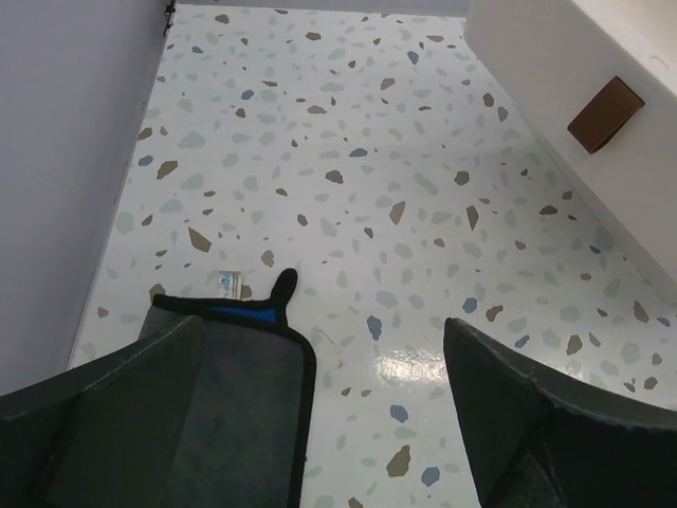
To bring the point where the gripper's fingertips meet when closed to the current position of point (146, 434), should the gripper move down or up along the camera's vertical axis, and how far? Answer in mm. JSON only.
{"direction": "down", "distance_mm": 20}

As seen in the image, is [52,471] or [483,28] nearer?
[52,471]

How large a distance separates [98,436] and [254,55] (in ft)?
1.60

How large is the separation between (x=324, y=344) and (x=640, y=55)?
0.28m

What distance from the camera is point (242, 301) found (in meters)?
0.36

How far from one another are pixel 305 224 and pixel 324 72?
0.647 feet

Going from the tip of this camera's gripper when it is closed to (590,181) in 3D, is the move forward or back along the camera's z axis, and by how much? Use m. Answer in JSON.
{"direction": "forward", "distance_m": 0.097}

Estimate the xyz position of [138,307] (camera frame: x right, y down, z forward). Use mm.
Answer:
(-184, 44, 364)

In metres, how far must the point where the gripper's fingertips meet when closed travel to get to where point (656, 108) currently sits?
0.19

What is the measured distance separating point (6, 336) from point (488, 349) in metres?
0.36

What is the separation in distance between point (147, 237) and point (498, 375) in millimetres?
371

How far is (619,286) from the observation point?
1.254ft

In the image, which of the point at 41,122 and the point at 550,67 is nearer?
the point at 550,67

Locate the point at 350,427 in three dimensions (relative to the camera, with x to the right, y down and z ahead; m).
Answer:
(0.004, 0.136, 0.330)

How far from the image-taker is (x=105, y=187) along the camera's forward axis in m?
0.41

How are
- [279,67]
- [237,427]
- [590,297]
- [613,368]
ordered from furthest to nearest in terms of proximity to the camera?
[279,67] > [590,297] > [613,368] > [237,427]

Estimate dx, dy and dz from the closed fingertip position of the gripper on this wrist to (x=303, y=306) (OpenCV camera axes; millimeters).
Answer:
(-29, 19, 220)

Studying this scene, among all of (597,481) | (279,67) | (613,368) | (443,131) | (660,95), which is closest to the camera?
(597,481)

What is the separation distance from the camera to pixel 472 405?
11.6 centimetres

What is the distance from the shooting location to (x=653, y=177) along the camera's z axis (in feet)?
0.69

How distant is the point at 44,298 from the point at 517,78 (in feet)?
1.33

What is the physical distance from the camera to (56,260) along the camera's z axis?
35.8 cm

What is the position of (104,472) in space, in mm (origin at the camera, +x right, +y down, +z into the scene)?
(-51, 45, 86)

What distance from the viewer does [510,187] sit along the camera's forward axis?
0.42m

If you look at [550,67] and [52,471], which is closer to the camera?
[52,471]

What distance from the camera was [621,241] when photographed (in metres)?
0.39

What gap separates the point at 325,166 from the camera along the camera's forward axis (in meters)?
0.42
